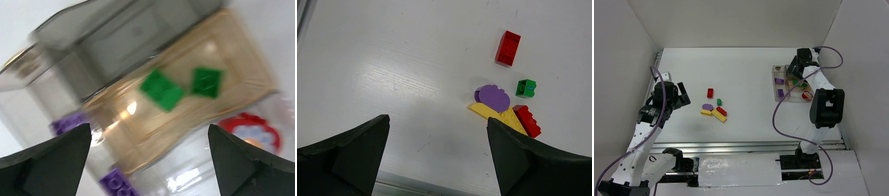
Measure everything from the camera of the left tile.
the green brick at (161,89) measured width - 2.9 centimeters
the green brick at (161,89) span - 4.5 centimeters
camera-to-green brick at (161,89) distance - 22.8 centimeters
